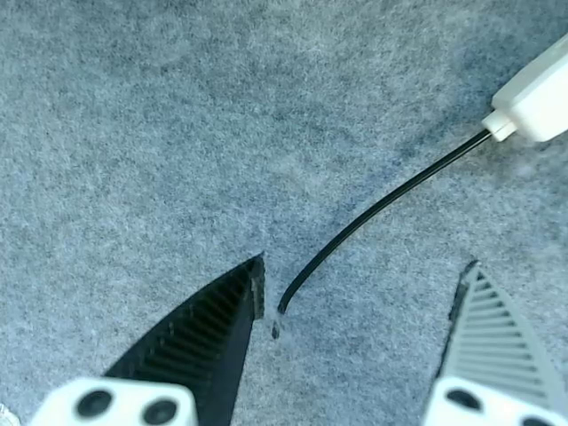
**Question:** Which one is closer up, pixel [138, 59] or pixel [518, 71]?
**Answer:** Pixel [518, 71].

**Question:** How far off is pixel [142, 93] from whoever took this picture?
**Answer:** 7.5 inches.

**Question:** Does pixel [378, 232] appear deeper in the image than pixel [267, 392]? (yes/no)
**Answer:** No.

